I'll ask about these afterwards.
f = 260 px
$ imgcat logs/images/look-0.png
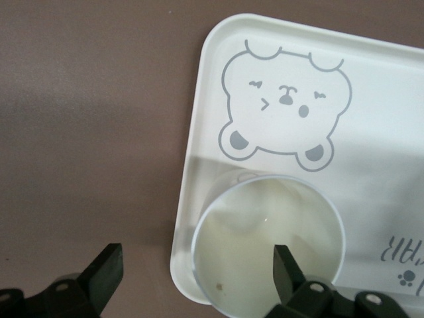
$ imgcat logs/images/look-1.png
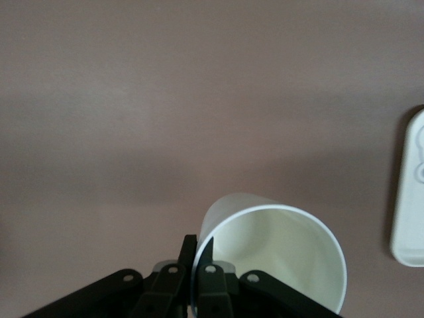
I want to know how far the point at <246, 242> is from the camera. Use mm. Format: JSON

{"value_mm": 215}

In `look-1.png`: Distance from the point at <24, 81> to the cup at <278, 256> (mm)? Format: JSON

{"value_mm": 371}

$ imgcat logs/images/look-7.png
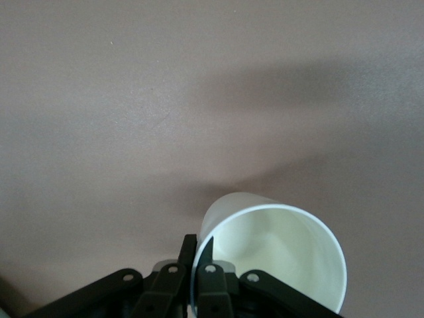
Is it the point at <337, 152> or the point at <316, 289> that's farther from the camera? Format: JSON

{"value": "point at <337, 152>"}

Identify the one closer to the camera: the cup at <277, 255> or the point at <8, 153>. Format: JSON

{"value": "cup at <277, 255>"}

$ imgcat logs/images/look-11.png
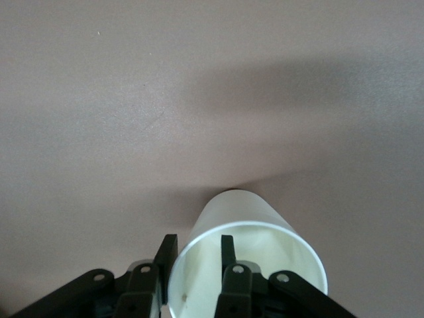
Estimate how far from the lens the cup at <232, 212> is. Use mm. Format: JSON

{"value_mm": 134}

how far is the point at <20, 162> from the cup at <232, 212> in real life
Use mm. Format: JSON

{"value_mm": 185}

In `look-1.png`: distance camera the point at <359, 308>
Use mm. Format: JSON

{"value_mm": 387}

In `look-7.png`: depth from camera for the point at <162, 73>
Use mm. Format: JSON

{"value_mm": 206}

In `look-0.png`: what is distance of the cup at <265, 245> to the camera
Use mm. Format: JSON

{"value_mm": 191}

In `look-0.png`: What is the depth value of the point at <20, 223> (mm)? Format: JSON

{"value_mm": 199}

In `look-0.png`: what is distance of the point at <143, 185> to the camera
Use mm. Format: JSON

{"value_mm": 202}

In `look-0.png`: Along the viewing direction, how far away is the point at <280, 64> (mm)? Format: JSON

{"value_mm": 195}

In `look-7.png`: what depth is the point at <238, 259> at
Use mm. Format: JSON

{"value_mm": 219}

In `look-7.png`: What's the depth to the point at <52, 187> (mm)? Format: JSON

{"value_mm": 235}

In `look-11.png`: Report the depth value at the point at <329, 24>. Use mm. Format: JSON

{"value_mm": 171}

